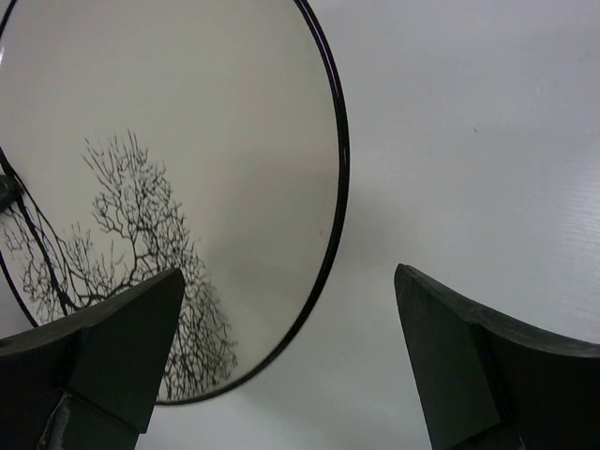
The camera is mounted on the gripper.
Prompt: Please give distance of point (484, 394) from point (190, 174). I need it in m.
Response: 0.135

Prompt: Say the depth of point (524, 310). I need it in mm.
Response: 213

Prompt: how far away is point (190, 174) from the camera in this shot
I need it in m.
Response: 0.163

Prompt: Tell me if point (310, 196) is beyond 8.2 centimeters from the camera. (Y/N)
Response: Y

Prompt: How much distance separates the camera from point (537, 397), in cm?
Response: 6.0

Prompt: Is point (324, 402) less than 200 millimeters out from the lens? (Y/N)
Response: N

